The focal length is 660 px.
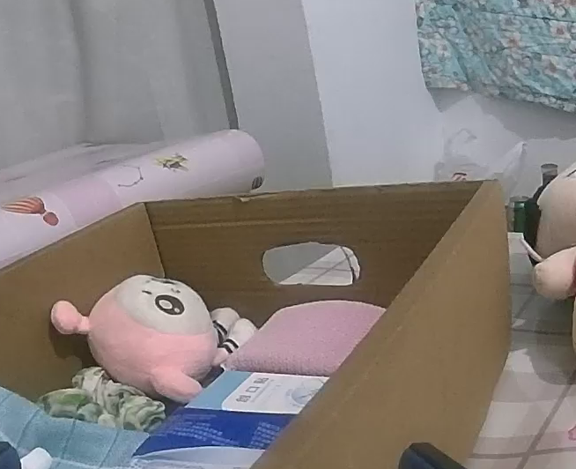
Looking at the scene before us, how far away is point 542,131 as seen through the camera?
1.660m

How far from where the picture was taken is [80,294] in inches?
17.27

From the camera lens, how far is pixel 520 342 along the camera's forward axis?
413 mm

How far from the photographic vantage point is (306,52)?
4.789 ft

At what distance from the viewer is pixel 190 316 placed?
42.6cm

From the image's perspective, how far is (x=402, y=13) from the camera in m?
1.766

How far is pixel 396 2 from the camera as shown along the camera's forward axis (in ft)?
5.732

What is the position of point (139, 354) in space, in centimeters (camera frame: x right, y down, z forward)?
(-9.3, 7.5, 40.0)

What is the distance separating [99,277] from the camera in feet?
1.502

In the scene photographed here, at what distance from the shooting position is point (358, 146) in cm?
170.7
